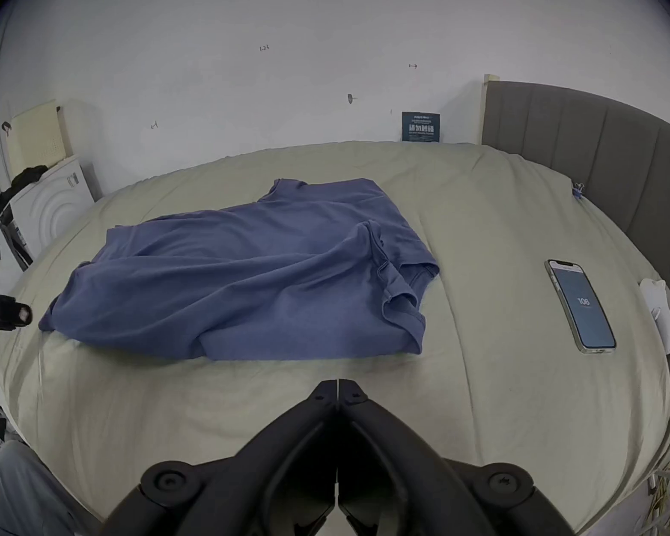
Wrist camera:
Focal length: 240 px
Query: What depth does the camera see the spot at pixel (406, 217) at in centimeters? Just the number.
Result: 35.5
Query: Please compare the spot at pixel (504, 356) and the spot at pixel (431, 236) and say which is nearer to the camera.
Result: spot at pixel (504, 356)
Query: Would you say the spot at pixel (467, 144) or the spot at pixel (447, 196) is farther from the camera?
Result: spot at pixel (467, 144)
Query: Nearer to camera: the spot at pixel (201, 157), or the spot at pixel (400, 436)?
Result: spot at pixel (400, 436)
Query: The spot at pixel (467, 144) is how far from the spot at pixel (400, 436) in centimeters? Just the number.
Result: 103.0
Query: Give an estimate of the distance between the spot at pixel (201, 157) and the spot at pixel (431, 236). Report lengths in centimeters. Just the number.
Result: 117.1
